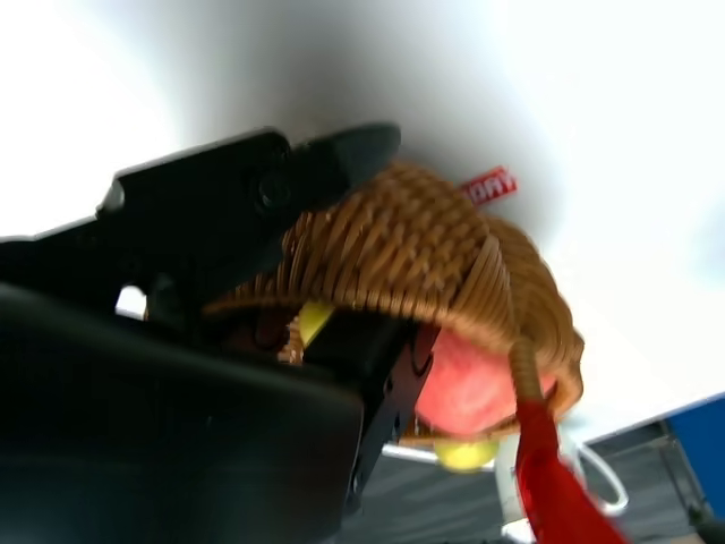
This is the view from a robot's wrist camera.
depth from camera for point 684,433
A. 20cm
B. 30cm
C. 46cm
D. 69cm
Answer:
D
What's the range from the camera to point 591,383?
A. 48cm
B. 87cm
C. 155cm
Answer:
A
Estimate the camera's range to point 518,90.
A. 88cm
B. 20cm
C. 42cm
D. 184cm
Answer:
B
